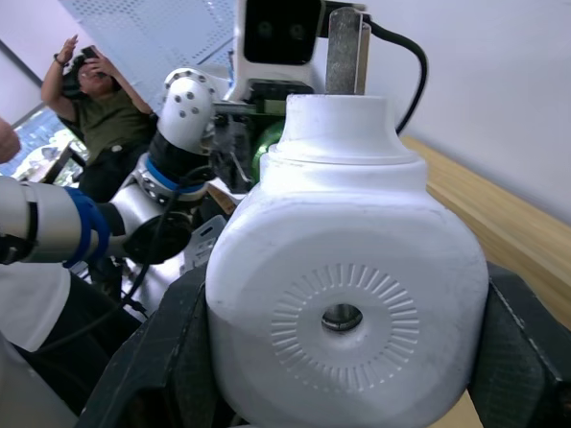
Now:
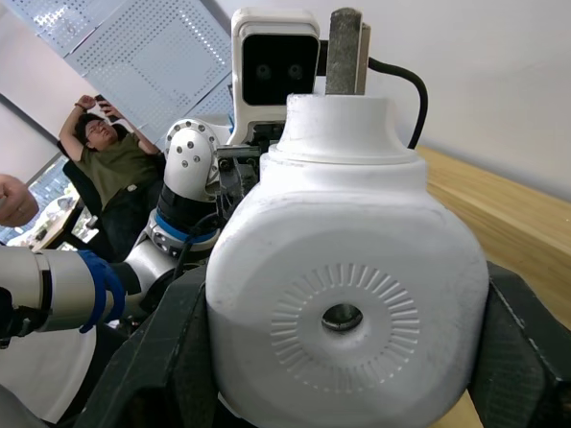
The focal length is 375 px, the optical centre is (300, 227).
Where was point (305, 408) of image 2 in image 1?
moved
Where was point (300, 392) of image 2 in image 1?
moved
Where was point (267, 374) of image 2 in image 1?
moved
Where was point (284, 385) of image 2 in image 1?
moved
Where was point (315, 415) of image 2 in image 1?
moved
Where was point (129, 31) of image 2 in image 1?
out of view
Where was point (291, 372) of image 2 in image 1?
moved
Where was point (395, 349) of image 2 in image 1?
moved
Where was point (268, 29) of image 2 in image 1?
out of view
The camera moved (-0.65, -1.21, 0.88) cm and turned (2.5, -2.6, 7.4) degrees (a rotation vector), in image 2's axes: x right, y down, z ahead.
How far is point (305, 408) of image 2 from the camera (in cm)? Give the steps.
Match in image 1: it moved, so can't triangulate
Depth by eye ≈ 8.1 cm
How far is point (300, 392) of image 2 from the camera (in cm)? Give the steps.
Match in image 1: it moved, so can't triangulate
Depth by eye ≈ 8.0 cm
